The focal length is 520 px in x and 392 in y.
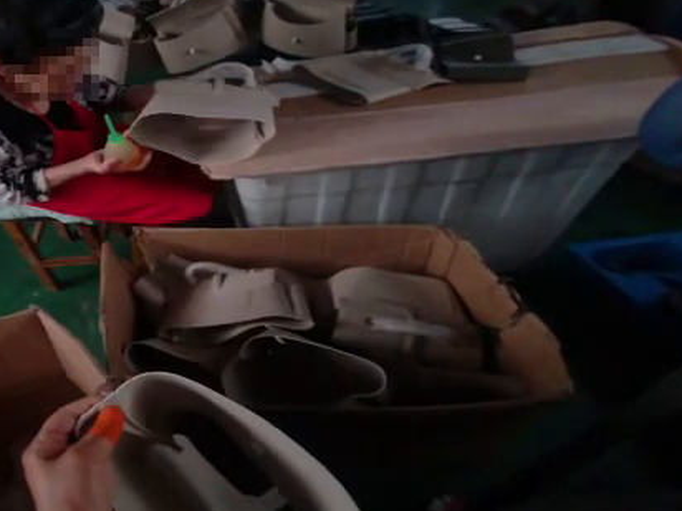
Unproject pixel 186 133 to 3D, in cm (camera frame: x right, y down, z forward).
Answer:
(-26.9, -30.2, 93.1)

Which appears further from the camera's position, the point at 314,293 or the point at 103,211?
the point at 314,293

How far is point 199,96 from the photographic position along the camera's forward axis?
0.871 metres

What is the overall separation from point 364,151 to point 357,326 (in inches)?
16.46

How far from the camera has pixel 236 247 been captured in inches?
43.23

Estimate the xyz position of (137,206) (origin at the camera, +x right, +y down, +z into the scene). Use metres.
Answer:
(-0.388, -0.124, 0.989)

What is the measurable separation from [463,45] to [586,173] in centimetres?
47.8

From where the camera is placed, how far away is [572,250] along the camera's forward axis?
60.01 inches

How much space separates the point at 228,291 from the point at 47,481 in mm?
692

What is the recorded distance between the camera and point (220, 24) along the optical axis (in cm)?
131.4

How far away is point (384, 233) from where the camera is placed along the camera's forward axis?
1147mm

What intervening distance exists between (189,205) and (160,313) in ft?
0.994

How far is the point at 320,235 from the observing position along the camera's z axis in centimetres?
114.0

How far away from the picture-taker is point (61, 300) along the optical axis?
4.166 feet

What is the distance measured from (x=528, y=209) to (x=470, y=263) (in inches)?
12.11

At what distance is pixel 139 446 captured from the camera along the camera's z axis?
484 millimetres

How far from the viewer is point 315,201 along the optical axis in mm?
1098

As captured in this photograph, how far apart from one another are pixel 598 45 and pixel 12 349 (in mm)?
1426

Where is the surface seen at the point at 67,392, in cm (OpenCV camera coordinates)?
(-41.2, 29.9, 76.2)
